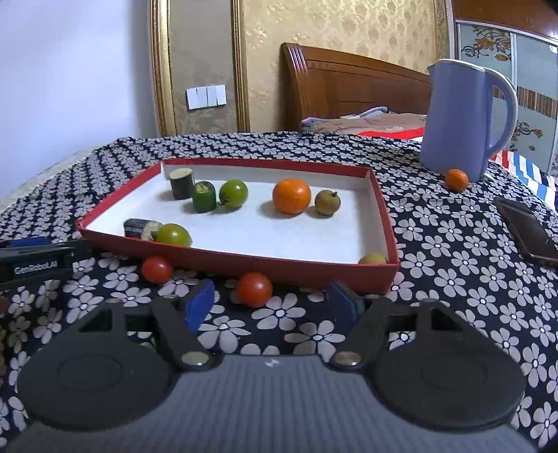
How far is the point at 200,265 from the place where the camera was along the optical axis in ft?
0.693

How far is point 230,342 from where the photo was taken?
0.489 ft

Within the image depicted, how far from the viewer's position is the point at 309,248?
0.242 m

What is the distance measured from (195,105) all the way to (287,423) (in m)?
1.125

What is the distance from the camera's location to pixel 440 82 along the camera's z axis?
1.210ft

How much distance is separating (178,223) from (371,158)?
15.01 inches

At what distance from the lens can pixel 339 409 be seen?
0.040m

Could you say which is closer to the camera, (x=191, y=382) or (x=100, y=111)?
(x=191, y=382)

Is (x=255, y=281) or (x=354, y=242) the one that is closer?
(x=255, y=281)

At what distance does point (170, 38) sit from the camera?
80.0 cm

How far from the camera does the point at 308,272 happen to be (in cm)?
18.7

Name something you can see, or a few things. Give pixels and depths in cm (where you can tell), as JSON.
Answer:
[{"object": "dark phone", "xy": [526, 229]}, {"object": "blue jug", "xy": [464, 115], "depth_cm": 35.0}, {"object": "wooden headboard", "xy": [348, 91], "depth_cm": 132.1}, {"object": "red tray", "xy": [383, 216], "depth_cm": 23.8}, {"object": "small orange", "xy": [456, 180], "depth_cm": 34.2}]

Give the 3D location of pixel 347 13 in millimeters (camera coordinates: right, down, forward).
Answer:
(480, -1303, 1197)

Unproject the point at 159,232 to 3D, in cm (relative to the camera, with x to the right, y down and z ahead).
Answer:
(-10.1, 1.1, 22.2)

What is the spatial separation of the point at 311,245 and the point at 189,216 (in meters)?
0.147

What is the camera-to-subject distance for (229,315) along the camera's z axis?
0.181 meters

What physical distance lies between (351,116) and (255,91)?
0.555 m

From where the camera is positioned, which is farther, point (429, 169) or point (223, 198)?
point (429, 169)
